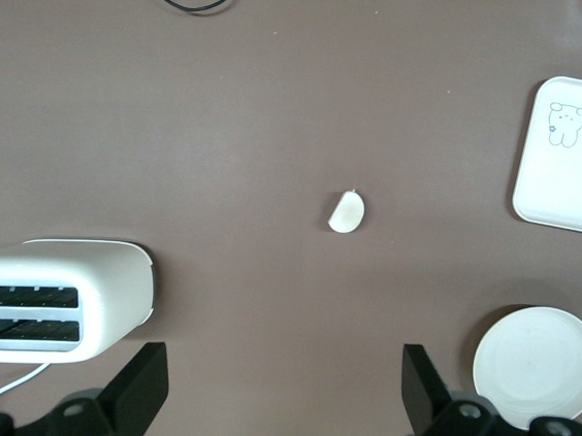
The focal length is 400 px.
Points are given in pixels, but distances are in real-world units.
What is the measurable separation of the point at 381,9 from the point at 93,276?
546mm

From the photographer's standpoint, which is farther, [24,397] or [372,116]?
[24,397]

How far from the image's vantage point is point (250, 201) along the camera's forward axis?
62.5 centimetres

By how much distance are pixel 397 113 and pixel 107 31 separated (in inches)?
18.03

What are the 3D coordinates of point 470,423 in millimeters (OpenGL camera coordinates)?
(45, -52, -98)

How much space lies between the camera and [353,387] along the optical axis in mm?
641

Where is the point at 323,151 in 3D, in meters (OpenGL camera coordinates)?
(0.050, 0.103, -0.613)

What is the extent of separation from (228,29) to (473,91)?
382 mm

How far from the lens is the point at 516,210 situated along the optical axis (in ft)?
1.96

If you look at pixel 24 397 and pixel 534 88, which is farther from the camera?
pixel 24 397

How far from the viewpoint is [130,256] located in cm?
59.9

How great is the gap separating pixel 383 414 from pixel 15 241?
25.67 inches

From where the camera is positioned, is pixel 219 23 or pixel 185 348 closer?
pixel 219 23

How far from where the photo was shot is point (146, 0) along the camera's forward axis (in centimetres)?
60.7

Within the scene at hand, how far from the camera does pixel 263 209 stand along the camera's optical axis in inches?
24.62

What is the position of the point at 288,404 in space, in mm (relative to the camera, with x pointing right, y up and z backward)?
(-4, -304, -649)

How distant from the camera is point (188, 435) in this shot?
26.12 inches

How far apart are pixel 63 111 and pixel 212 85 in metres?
0.23

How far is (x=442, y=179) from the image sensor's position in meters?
0.61

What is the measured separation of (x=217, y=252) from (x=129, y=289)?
138 millimetres

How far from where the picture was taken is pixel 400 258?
2.033 ft
